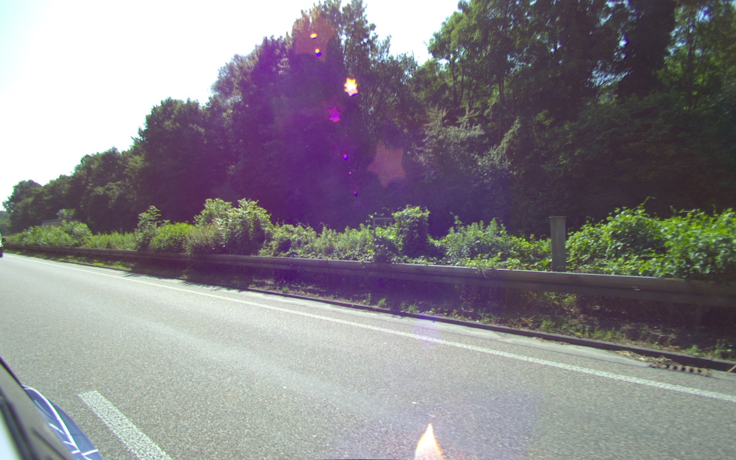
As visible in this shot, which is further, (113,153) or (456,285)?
(113,153)

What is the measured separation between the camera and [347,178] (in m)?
32.0

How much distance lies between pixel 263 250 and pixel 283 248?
89 centimetres

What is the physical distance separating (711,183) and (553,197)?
20.9 ft

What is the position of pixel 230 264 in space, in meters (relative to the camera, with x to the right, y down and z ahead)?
(-4.04, 1.07, 11.74)

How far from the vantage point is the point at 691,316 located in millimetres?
5069

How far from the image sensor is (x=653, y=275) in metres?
4.87

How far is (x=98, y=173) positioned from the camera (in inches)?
3076

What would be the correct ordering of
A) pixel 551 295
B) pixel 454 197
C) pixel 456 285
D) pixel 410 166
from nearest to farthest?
pixel 551 295
pixel 456 285
pixel 454 197
pixel 410 166

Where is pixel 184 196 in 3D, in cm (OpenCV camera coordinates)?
(-2269, -398, 4887)

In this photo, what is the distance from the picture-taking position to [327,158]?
36237 mm

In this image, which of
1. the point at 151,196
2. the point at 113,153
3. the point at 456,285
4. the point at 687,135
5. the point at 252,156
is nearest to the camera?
the point at 456,285

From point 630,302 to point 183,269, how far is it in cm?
1416

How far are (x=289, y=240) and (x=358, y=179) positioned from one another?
70.2ft

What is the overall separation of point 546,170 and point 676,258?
717 inches

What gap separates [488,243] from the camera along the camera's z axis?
7780 mm

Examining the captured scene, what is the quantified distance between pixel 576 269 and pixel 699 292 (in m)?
2.12

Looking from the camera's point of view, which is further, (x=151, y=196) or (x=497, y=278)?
(x=151, y=196)

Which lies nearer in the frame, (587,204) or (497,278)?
(497,278)

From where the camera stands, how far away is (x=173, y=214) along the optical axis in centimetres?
5189

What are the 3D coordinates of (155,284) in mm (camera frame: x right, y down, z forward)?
(-6487, 1704, 11982)

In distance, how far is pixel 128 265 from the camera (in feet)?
57.7

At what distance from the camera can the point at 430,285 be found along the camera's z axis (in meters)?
7.93
